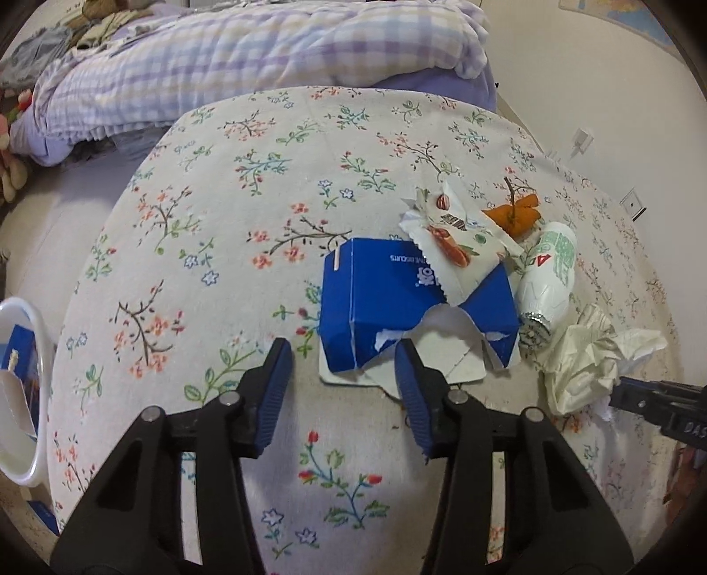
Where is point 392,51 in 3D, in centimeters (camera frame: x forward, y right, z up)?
(23.2, 5.8, 26.4)

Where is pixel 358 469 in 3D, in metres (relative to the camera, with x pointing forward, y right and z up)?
(0.098, 0.007, -0.084)

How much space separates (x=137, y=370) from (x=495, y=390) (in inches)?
7.51

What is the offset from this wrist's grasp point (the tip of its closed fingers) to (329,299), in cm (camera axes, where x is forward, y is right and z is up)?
(0.2, -0.6, 2.5)

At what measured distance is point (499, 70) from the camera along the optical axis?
1.326 metres

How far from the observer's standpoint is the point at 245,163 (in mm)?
189

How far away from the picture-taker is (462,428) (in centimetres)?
6.2

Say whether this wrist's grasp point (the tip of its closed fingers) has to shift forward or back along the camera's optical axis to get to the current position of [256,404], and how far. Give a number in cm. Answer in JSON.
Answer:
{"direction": "back", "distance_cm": 5.6}

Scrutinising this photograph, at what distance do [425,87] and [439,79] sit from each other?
23 millimetres

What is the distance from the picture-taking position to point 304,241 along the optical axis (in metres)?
0.156

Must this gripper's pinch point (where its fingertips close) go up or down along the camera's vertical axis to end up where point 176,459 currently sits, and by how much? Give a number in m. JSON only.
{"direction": "down", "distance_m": 0.021}

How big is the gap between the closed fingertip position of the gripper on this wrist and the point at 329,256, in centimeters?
5.0

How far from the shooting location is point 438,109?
245 mm

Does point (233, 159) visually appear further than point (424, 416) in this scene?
Yes

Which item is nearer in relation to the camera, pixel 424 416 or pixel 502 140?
pixel 424 416

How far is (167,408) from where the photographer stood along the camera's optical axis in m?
0.100

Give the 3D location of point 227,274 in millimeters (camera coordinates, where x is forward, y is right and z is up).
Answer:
(141, -63, 3)

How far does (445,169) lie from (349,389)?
0.191 meters

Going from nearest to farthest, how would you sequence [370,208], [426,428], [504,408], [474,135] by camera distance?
[426,428]
[504,408]
[370,208]
[474,135]

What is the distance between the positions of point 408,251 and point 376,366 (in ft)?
0.191

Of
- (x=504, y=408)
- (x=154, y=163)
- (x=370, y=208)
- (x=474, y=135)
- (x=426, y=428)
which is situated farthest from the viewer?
(x=474, y=135)

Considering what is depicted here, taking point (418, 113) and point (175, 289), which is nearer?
point (175, 289)

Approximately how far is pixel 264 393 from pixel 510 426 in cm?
8.1

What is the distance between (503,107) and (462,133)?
170.3 centimetres

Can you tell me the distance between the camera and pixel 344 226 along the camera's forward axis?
0.165 m

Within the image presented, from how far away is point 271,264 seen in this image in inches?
5.77

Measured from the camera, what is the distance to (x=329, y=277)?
140 millimetres
